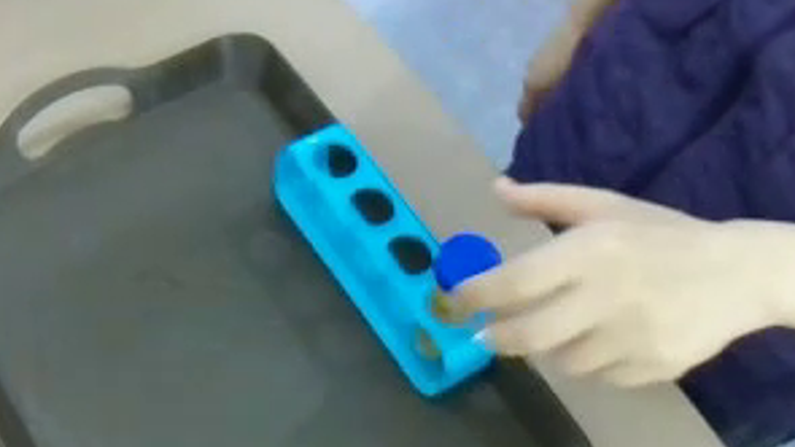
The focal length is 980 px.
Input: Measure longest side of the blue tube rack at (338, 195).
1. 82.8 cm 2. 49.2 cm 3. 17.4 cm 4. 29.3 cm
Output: 3
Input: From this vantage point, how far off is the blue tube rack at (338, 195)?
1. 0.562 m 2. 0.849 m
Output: 1
